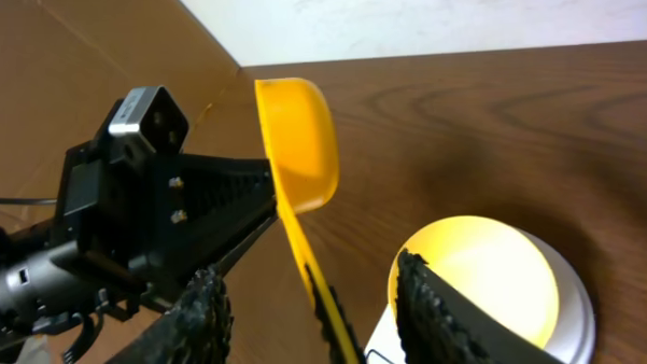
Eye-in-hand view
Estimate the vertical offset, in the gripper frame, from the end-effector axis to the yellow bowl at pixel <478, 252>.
It's 4.7 inches down in the gripper's frame.
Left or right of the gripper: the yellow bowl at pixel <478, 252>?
Confirmed: right.
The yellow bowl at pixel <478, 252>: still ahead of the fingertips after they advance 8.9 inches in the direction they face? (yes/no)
no
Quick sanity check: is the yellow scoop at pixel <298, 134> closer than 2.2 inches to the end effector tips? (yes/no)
no
